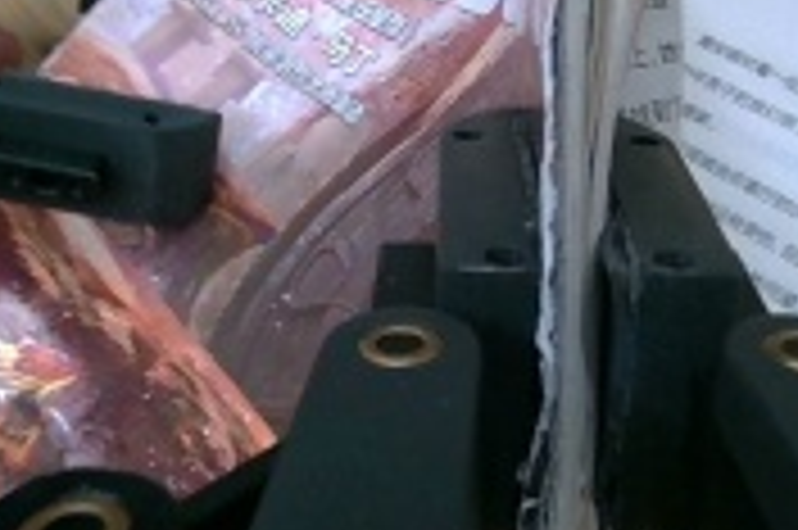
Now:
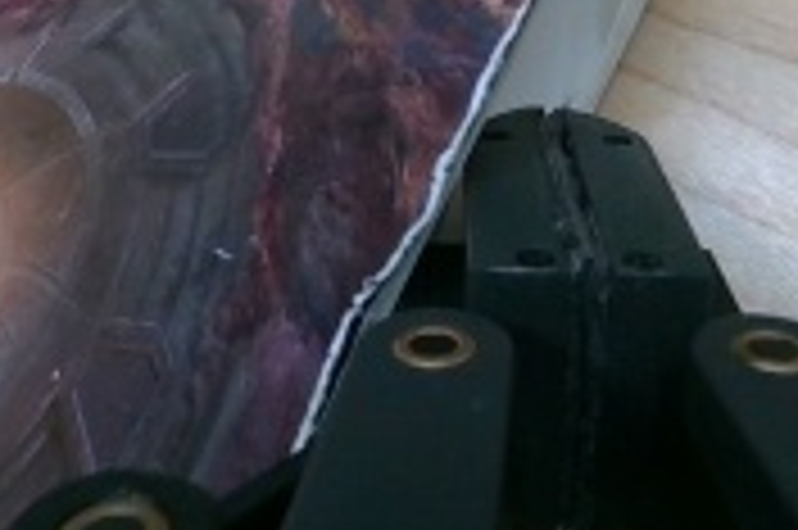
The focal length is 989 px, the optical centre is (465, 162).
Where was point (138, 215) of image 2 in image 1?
hidden
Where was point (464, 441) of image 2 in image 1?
on the gripper
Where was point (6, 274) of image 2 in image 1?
hidden
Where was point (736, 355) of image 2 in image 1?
on the gripper
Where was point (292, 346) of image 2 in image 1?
hidden
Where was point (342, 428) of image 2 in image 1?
on the gripper
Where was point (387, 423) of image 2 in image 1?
on the gripper
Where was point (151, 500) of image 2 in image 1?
on the gripper
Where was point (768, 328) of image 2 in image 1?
on the gripper
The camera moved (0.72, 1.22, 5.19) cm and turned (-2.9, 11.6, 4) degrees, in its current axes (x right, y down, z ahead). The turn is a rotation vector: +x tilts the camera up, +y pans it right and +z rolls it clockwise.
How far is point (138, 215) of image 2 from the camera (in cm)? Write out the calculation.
Match in image 1: hidden, so can't triangulate
Depth ≈ 9.2 cm
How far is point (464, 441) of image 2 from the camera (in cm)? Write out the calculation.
Match in image 1: it moves with the camera, so can't triangulate
Depth ≈ 6.0 cm
